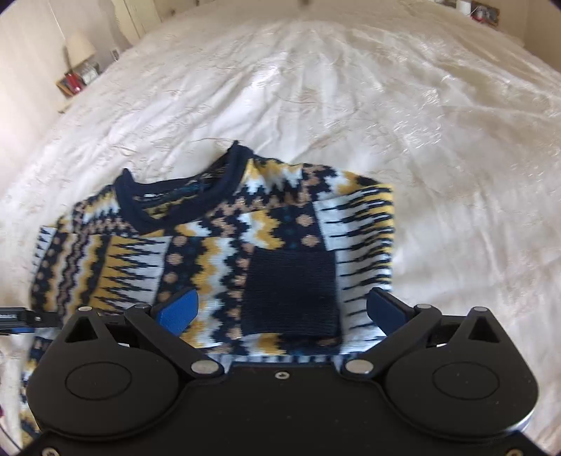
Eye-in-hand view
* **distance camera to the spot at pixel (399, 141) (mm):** 236
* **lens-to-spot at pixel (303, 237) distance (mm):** 199
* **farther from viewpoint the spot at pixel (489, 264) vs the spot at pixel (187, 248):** spot at pixel (187, 248)
